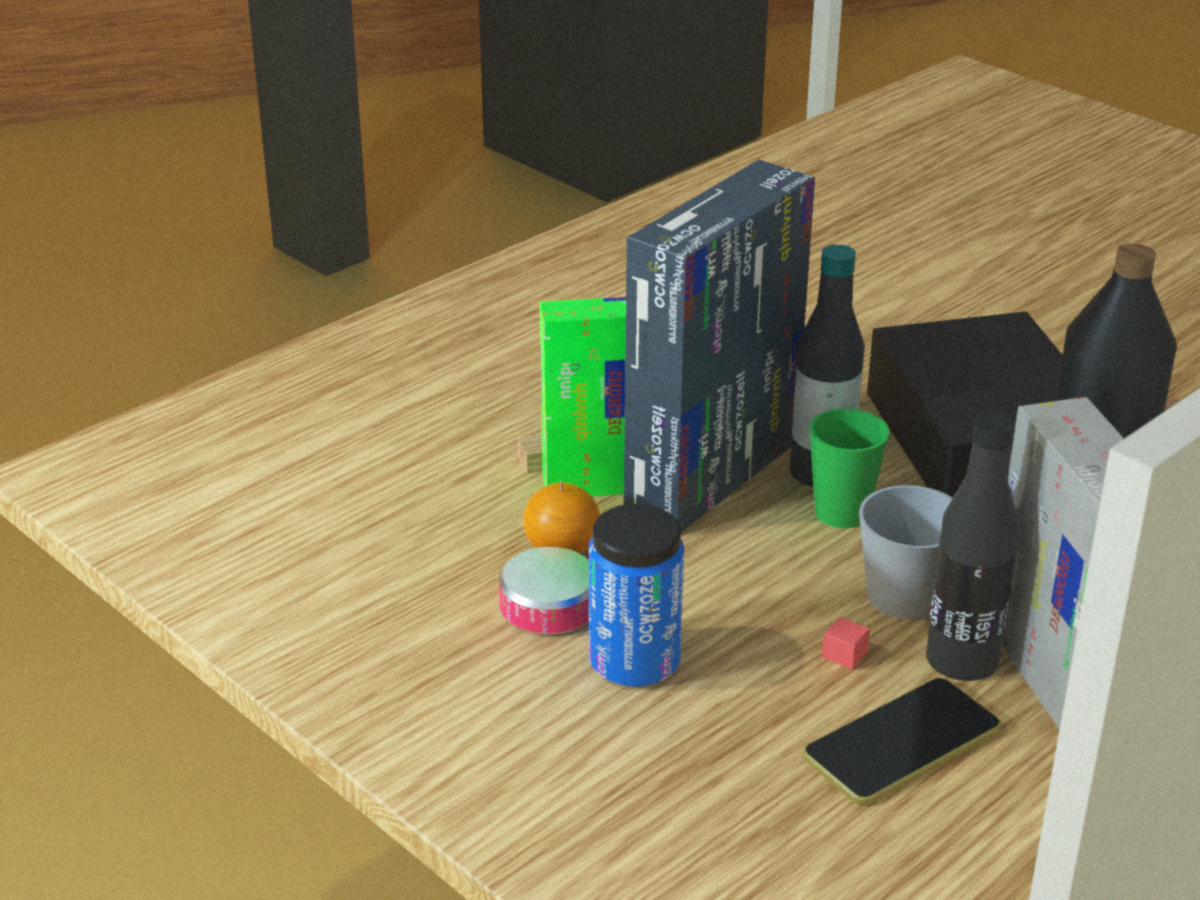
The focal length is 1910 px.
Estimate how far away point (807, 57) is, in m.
4.503
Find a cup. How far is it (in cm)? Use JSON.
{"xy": [845, 463], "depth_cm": 167.5}
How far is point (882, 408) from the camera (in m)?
1.874
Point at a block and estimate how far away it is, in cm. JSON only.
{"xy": [845, 643], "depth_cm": 154.9}
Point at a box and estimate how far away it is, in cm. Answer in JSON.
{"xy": [714, 338], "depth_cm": 164.2}
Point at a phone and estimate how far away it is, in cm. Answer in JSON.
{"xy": [901, 740], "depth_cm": 147.6}
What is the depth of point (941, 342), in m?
1.851
